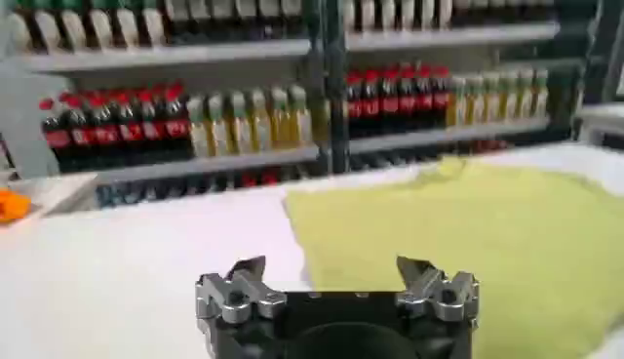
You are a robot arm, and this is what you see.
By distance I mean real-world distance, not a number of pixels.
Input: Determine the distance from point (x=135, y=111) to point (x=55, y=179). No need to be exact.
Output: around 33 centimetres
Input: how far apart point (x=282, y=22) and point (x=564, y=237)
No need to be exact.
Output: around 101 centimetres
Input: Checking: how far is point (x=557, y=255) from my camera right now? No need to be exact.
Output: around 38 centimetres
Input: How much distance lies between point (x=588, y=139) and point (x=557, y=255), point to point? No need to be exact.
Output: around 112 centimetres
